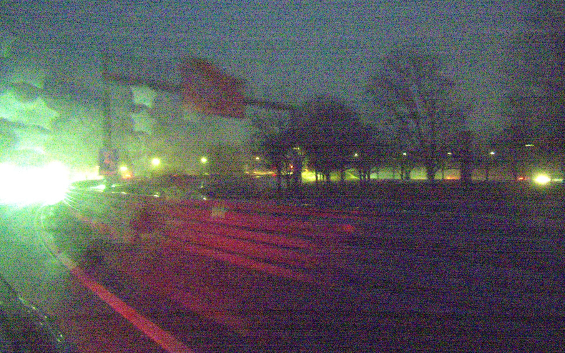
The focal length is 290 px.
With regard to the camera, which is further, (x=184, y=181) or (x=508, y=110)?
(x=184, y=181)

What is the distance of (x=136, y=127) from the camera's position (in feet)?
45.2

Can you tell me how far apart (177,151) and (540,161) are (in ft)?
72.3

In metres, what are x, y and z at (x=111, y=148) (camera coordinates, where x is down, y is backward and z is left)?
(-1.20, -13.55, 7.70)

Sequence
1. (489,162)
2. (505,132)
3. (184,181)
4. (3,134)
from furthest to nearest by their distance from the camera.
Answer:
(184,181) → (3,134) → (489,162) → (505,132)

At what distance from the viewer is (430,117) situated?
1484 inches

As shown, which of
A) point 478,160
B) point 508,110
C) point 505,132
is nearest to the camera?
point 508,110

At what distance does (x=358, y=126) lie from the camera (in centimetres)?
2621

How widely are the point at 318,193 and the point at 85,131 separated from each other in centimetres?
4058

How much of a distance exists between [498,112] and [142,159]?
21733mm

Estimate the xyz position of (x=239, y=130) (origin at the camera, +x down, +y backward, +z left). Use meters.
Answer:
(-2.66, -17.85, 2.37)

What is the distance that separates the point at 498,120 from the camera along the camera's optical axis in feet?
63.1

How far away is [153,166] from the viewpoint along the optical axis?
1426 centimetres

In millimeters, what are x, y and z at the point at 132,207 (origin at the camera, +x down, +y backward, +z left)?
(609, -5694, 2820)

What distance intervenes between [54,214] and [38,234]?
5719 mm

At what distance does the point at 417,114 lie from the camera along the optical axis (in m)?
38.5

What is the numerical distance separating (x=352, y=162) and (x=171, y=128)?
2208cm

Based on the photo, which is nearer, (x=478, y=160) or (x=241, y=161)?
(x=478, y=160)

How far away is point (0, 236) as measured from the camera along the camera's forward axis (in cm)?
820

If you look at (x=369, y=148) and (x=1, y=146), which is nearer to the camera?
(x=369, y=148)

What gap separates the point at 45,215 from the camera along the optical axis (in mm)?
13251

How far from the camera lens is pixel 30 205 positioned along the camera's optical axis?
17.8 meters

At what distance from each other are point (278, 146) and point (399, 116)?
15942 millimetres
